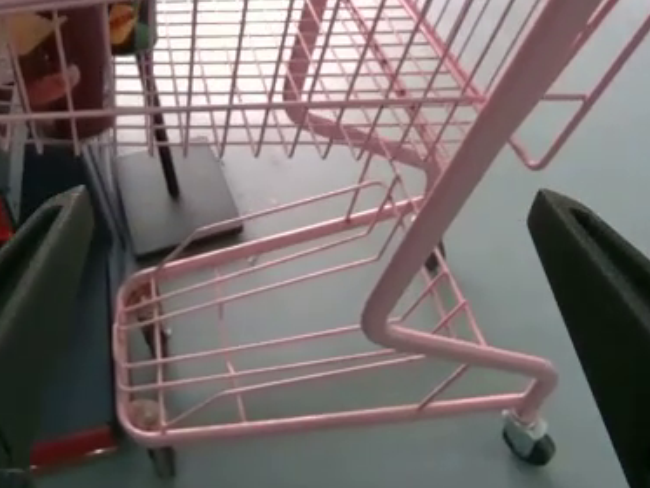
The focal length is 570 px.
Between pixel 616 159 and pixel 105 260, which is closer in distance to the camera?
pixel 105 260

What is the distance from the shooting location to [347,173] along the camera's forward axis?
1.257 metres

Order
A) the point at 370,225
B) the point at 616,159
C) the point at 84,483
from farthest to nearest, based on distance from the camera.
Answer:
the point at 616,159 > the point at 370,225 > the point at 84,483

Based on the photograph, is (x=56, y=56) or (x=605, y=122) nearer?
(x=56, y=56)

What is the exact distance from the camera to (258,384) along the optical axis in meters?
0.913

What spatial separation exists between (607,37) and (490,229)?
0.843 metres

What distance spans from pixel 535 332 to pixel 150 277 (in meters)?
0.663

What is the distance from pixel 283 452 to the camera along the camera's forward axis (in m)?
0.867

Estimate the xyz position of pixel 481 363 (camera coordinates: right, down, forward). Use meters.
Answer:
(0.172, 0.133, 0.668)

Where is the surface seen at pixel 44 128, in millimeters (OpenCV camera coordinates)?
(-190, -78, 368)

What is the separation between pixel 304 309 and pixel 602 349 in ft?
3.033

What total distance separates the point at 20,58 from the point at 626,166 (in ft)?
4.341

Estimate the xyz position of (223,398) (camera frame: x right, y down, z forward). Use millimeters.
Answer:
(-159, 239, 886)

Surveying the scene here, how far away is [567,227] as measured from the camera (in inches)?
4.33

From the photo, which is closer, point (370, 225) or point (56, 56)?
point (56, 56)

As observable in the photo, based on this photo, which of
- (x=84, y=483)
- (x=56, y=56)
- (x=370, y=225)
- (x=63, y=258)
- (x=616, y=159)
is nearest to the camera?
(x=63, y=258)

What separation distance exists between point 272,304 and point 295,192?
29.2cm

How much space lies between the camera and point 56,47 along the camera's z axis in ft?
1.077

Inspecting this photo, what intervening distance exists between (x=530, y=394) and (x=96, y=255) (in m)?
0.678

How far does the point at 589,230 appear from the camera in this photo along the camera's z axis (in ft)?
0.364

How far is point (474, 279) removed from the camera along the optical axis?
3.588ft

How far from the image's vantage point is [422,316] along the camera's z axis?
3.396 ft

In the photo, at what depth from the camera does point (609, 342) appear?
3.97 inches
